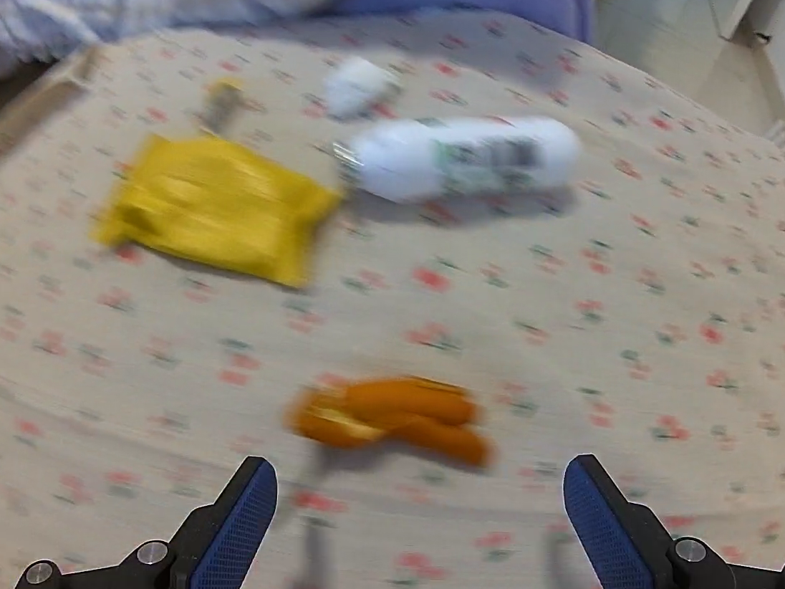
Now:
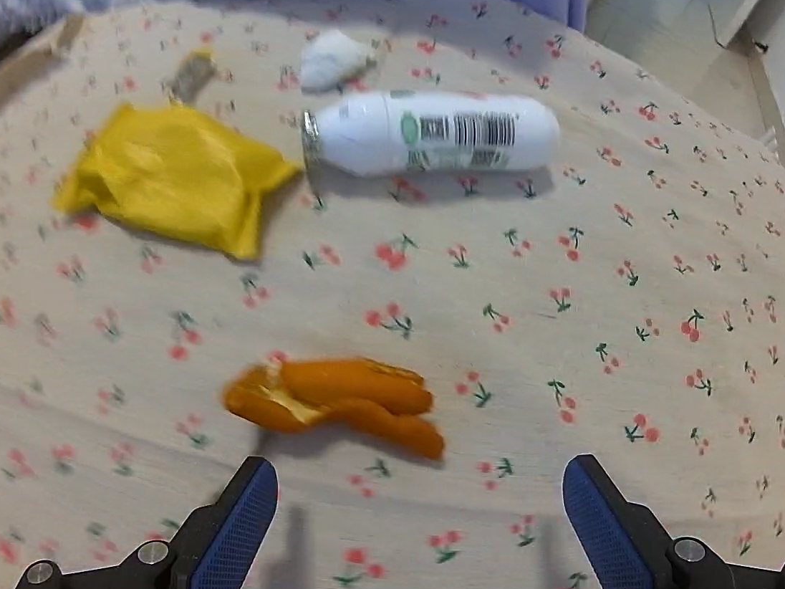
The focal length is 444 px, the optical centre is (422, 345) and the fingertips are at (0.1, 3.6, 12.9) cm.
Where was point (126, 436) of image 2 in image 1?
[185, 458]
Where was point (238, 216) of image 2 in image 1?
[280, 245]
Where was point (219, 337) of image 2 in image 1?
[271, 362]
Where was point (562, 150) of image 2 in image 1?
[582, 166]
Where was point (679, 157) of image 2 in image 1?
[692, 164]
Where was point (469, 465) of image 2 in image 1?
[512, 471]
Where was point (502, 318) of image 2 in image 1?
[535, 331]
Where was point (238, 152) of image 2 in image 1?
[274, 182]
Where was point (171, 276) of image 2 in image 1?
[219, 305]
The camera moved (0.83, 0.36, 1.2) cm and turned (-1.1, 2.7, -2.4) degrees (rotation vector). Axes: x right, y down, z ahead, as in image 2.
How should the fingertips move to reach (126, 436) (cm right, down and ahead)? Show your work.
Same point in image 1: (185, 458)
Lens distortion: too large to triangulate
Depth ≈ 13.5 cm
Right of the camera ≈ -11.0 cm
Down from the camera ≈ 3.3 cm
Offset = (right, down, depth) - fingertips = (-11.0, 3.3, 13.5) - (0.1, 3.6, 12.9) = (-11.1, -0.3, 0.6) cm
Is that point where the fingertips would close? no
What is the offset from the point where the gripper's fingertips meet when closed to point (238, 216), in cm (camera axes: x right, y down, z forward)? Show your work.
Same point in image 1: (280, 245)
Lens distortion: too large to triangulate
Depth ≈ 16.0 cm
Right of the camera ≈ -7.3 cm
Down from the camera ≈ -5.1 cm
Offset = (right, down, depth) - fingertips = (-7.3, -5.1, 16.0) - (0.1, 3.6, 12.9) = (-7.4, -8.7, 3.1) cm
Is that point where the fingertips would close? no
